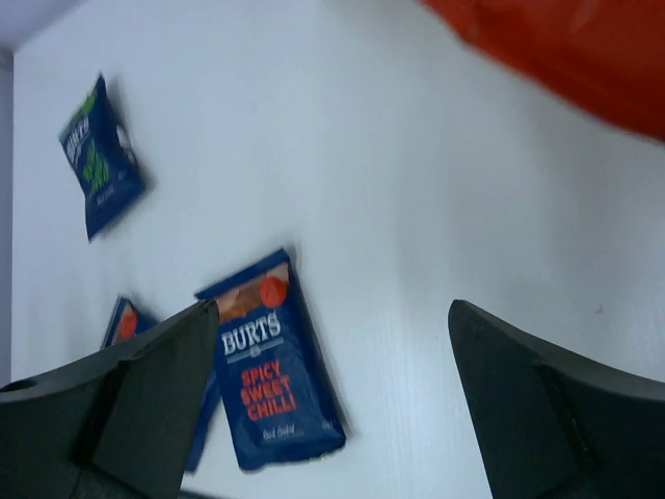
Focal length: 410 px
**Question:** Which has more distance from the camera: point column 211, row 305 or point column 567, row 438? Use a full sentence.
**Answer:** In terms of distance to the camera, between point column 567, row 438 and point column 211, row 305 the larger belongs to point column 211, row 305.

**Question:** I'm checking: point column 421, row 79 further than 20cm from the camera?
**Answer:** Yes.

**Question:** Between point column 421, row 79 and point column 235, row 429, what's the distance? Use a full sentence.
**Answer:** A straight line from point column 421, row 79 to point column 235, row 429 would be 38.1cm long.

